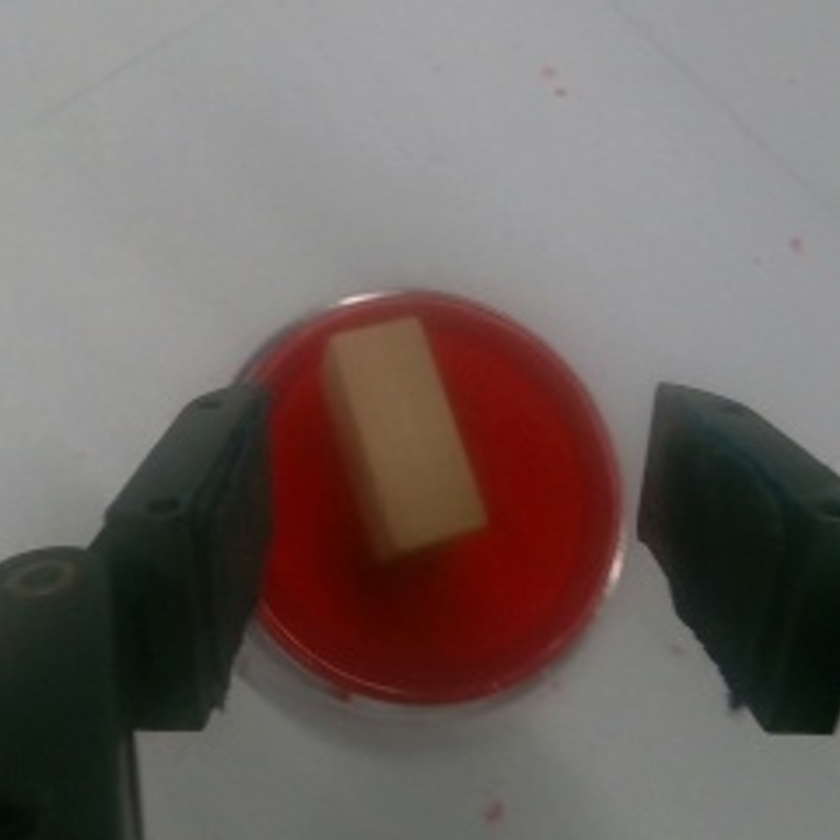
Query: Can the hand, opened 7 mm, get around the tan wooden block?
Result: Nope
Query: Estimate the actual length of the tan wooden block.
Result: Approx. 35 mm
